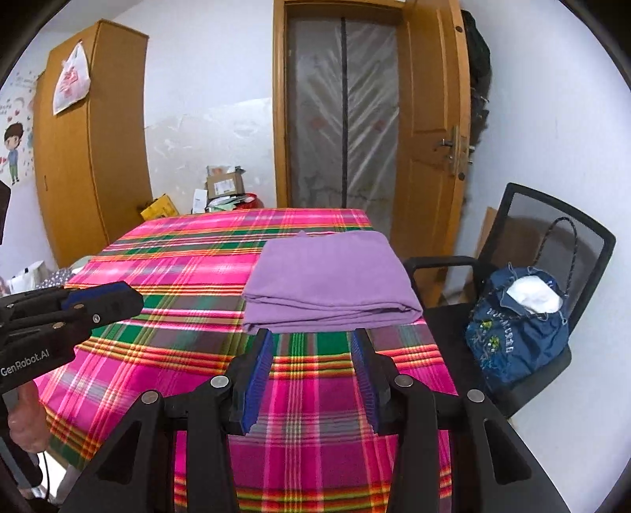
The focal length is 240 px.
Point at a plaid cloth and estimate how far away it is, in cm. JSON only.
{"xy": [312, 453], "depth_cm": 15.8}
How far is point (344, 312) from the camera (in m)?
0.29
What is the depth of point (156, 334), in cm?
27.0
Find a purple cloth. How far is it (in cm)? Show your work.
Position in the image: (347, 280)
Edge pixels: (245, 285), (408, 278)
Span in the image = √((408 - 245)² + (285 - 278)²) = 163 px
True span ≈ 22.2 cm
Depth = focal length · true span / span in the image = 240 · 22.2 / 163 = 32.7 cm
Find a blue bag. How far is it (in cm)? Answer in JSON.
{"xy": [511, 341], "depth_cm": 41.9}
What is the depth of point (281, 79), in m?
1.11
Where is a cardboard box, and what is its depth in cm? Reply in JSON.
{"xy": [226, 184], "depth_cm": 133.4}
